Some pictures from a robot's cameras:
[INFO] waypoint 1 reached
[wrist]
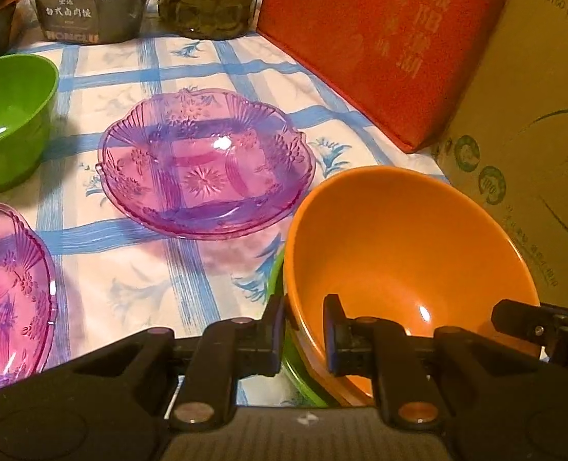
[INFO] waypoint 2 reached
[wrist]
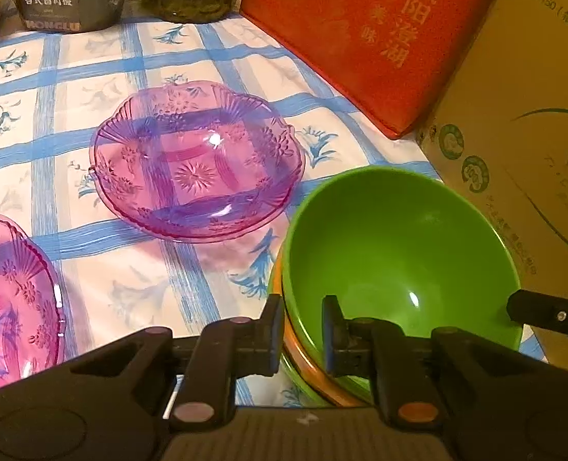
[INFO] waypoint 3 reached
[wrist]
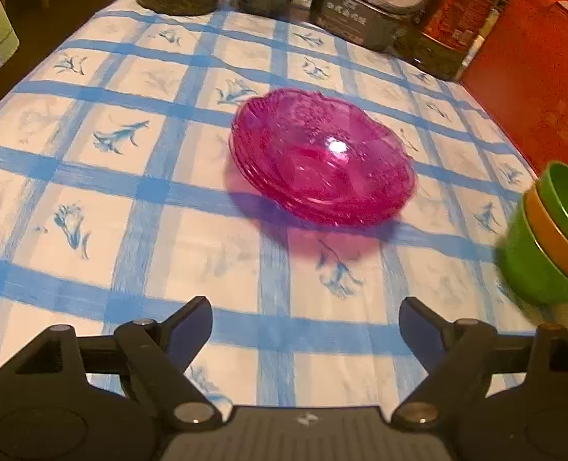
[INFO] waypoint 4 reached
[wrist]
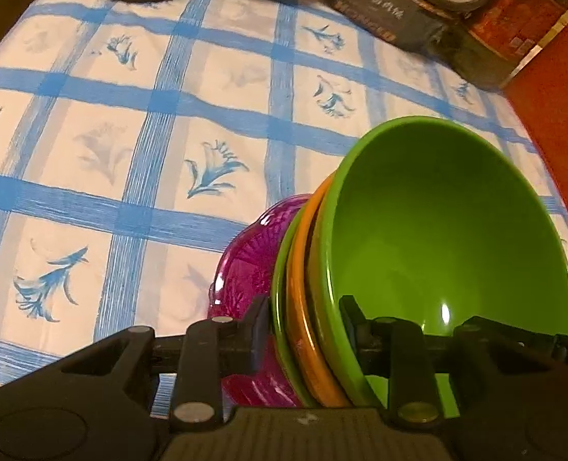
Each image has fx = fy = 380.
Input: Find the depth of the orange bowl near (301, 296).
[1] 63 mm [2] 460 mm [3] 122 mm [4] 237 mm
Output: [3] 122 mm
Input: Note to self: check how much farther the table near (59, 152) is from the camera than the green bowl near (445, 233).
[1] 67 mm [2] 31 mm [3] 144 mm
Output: [1] 67 mm
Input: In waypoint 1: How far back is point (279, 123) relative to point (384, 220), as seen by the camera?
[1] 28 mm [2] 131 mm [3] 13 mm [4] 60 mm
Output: [2] 131 mm
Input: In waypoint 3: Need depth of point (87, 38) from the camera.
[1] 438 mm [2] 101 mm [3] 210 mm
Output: [1] 438 mm
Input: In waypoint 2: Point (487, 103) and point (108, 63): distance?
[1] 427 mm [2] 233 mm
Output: [1] 427 mm
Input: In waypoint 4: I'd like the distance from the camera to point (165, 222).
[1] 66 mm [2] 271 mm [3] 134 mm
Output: [2] 271 mm
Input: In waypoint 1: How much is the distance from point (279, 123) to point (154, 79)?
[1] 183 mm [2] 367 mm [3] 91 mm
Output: [1] 183 mm
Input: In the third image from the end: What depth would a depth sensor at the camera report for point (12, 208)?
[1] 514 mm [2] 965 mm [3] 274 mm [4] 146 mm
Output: [3] 274 mm
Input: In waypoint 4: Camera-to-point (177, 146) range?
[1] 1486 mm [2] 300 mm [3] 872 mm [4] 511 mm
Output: [2] 300 mm
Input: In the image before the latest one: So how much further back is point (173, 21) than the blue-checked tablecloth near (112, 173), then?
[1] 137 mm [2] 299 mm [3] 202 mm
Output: [3] 202 mm
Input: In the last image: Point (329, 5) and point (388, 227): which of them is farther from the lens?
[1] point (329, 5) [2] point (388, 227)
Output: [1] point (329, 5)
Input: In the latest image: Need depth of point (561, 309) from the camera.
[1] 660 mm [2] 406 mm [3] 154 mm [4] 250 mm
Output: [3] 154 mm
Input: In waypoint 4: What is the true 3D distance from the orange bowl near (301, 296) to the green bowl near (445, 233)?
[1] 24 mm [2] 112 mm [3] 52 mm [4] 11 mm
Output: [2] 112 mm
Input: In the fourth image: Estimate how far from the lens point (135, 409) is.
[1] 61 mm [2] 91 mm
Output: [1] 61 mm
